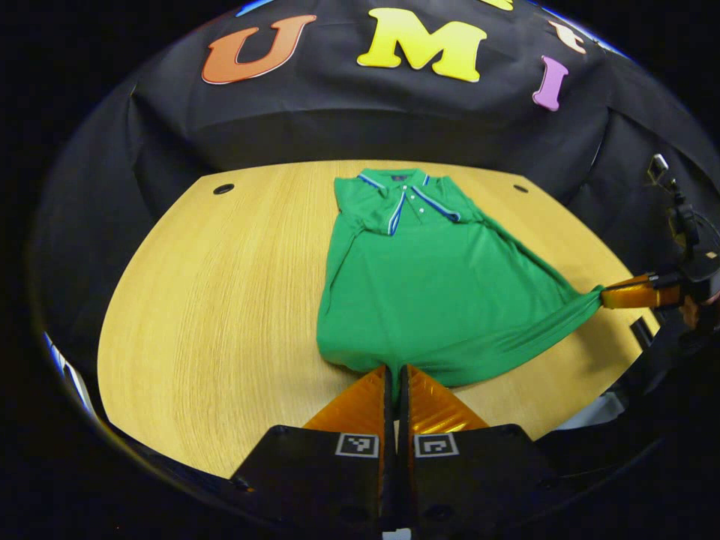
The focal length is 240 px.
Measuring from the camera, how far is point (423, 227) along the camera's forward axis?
0.338 meters

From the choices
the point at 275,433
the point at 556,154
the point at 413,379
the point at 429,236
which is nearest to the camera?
the point at 275,433

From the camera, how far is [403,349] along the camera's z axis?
0.672ft

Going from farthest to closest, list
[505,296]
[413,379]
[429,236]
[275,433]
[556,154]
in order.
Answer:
[556,154]
[429,236]
[505,296]
[413,379]
[275,433]

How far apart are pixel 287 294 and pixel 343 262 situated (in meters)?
0.079

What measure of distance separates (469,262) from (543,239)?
0.653 feet

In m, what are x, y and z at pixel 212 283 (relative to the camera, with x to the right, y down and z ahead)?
(-0.188, 0.018, 0.261)

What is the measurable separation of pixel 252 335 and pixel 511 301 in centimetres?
29.0

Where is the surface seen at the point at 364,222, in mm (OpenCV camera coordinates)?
(6, -77, 337)

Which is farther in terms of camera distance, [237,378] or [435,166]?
[435,166]

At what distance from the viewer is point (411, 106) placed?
0.460m

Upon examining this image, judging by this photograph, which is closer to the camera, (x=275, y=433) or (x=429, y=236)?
(x=275, y=433)

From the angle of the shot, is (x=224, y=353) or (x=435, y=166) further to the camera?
(x=435, y=166)

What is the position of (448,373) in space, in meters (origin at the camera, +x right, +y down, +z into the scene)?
(0.071, 0.100, 0.175)

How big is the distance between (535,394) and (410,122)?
2.197 feet

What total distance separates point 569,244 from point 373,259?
390 millimetres

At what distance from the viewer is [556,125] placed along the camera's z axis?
39.7cm

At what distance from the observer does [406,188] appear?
42.6cm

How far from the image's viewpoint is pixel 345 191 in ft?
1.355

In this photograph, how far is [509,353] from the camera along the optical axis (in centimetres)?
18.6

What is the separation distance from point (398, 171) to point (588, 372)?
547 millimetres

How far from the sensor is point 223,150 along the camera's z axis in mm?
484

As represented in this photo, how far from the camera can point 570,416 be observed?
124mm
